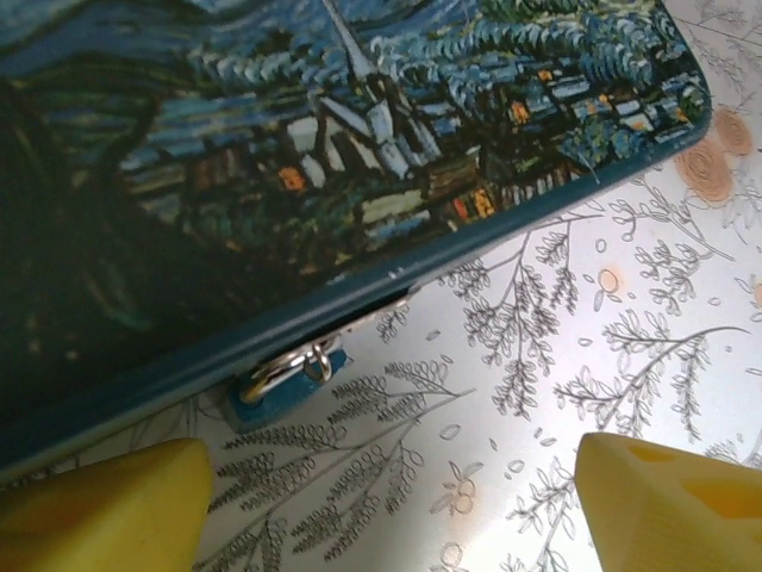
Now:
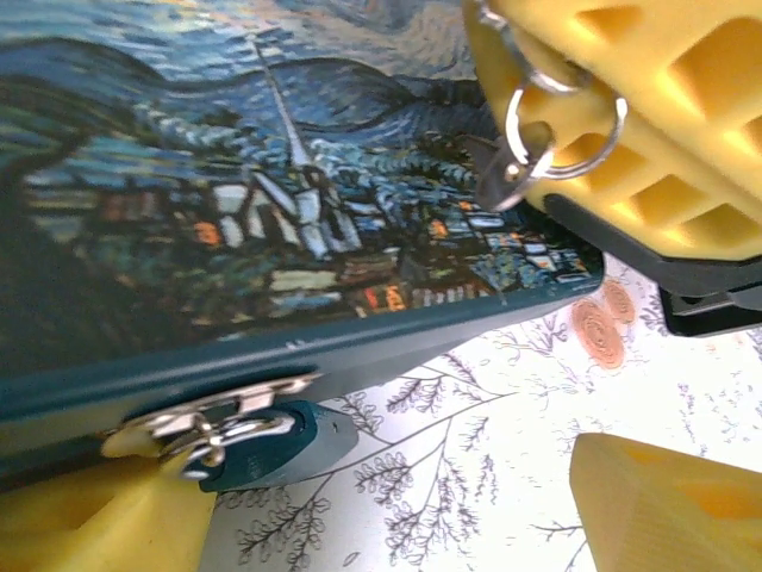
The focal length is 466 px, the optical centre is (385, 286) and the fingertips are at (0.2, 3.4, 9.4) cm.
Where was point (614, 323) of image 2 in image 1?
[724, 155]
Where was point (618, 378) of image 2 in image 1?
[721, 210]
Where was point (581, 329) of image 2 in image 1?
[681, 160]
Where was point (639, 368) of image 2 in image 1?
[750, 204]
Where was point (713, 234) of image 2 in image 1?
out of view
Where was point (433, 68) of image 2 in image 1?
out of view
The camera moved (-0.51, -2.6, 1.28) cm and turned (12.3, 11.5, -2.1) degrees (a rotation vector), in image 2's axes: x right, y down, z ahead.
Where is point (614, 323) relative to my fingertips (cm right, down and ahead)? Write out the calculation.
Match in image 1: (724, 155)
Lens distortion: small
Without the rotation = (724, 155) rotated by (-12.3, -11.5, 2.1) degrees = (592, 276)
Shift in y = 276 − 323 = -47 px
Pixels from centre = 276 − 286 = -10 px
Depth = (focal length × move down − pixels from centre × move ahead) ÷ shift = (466 × (-2.6) − (-10) × 1.28) ÷ (-47) = (-1211.6 − (-12.8)) ÷ (-47) = -1198.8 ÷ (-47) = 25.5 cm
Right of the camera ≈ 12.7 cm
Down from the camera ≈ 2.0 cm
From the fingertips = (right, down, depth) − fingertips = (12.7, 2.0, 25.5) − (0.2, 3.4, 9.4) = (12.5, -1.4, 16.1) cm
Between the fingers? no
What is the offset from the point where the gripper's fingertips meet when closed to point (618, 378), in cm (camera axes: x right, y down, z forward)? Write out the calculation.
Match in image 1: (721, 210)
Lens distortion: small
Without the rotation = (721, 210) rotated by (-12.3, -11.5, 2.1) degrees = (594, 323)
Shift in y = 323 − 378 = -55 px
Pixels from centre = 323 − 286 = 37 px
Depth = (focal length × move down − pixels from centre × move ahead) ÷ shift = (466 × (-2.6) − 37 × 1.28) ÷ (-55) = (-1211.6 − 47.36) ÷ (-55) = -1258.96 ÷ (-55) = 22.9 cm
Right of the camera ≈ 11.6 cm
Down from the camera ≈ 4.5 cm
From the fingertips = (right, down, depth) − fingertips = (11.6, 4.5, 22.9) − (0.2, 3.4, 9.4) = (11.4, 1.1, 13.5) cm
Between the fingers? no
